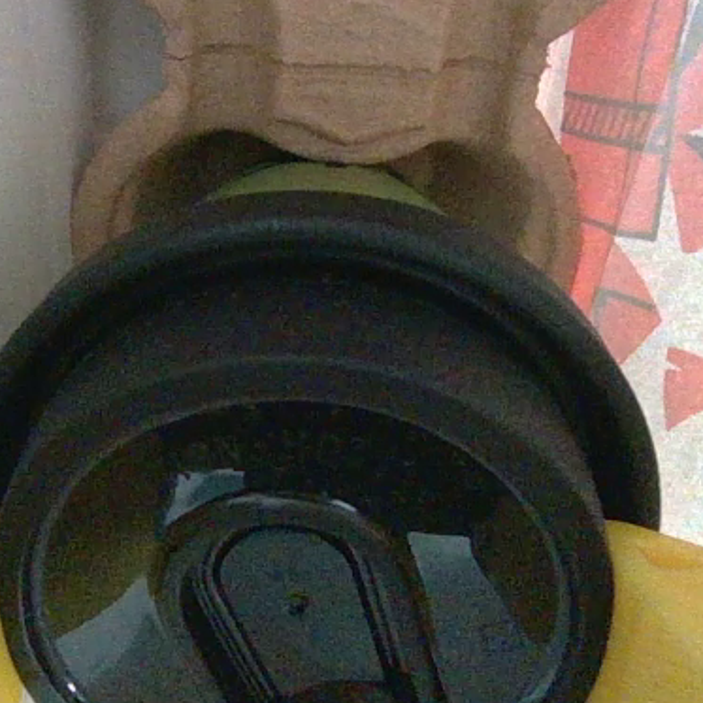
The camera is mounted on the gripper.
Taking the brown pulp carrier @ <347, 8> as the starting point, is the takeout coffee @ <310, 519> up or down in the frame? down
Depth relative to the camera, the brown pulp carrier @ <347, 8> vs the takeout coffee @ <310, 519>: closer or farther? farther
